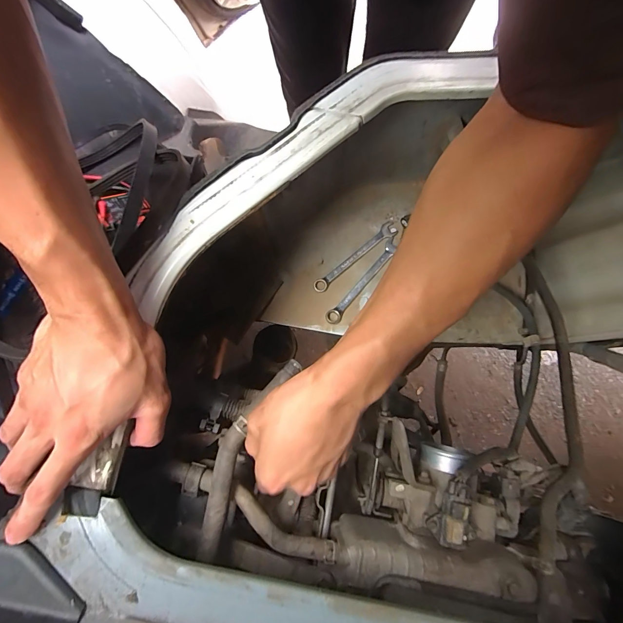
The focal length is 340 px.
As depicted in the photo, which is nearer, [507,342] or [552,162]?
[552,162]

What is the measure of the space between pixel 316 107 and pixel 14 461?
387 millimetres

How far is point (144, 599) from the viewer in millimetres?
246

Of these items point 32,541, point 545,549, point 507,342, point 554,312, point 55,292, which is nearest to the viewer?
point 55,292

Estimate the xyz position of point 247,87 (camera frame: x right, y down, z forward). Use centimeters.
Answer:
(-19.4, -68.4, 103.1)

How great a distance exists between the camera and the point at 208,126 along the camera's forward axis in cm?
62.5

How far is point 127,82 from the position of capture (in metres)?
0.502

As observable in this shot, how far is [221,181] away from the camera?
0.311m

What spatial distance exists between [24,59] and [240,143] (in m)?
0.570

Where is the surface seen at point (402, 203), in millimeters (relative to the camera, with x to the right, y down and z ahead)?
(154, -182, 568)

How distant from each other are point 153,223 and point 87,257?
8.3 centimetres

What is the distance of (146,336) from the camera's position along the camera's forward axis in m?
0.262

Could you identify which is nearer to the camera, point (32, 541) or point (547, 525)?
point (32, 541)

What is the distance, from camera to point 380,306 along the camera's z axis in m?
0.237

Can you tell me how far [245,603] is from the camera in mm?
246

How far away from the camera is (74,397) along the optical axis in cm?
23.5

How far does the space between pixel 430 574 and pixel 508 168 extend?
336 mm

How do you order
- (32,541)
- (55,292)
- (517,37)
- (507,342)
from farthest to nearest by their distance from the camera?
1. (507,342)
2. (32,541)
3. (55,292)
4. (517,37)

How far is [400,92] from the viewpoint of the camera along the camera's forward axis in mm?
340

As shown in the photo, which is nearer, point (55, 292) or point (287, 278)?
point (55, 292)

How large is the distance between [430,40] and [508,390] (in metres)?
0.917

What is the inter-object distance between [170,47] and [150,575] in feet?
3.406

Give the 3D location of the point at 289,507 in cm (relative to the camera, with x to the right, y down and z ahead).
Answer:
(-2.3, 20.7, 35.7)
